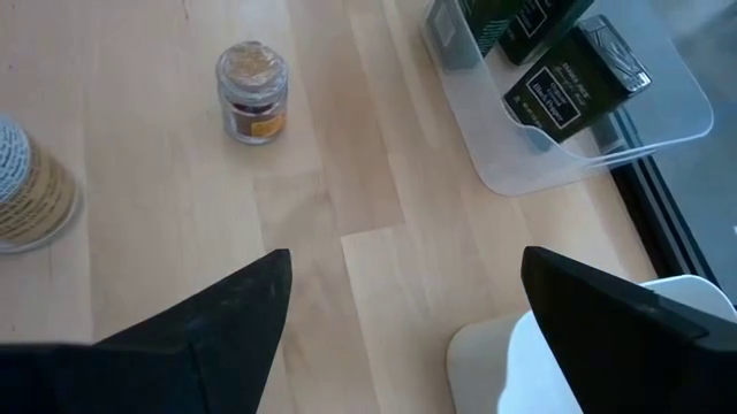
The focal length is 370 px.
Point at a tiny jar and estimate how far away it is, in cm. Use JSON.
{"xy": [251, 69], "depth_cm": 20.2}
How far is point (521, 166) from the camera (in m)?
0.241
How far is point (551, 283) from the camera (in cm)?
9.1
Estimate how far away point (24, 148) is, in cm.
16.4
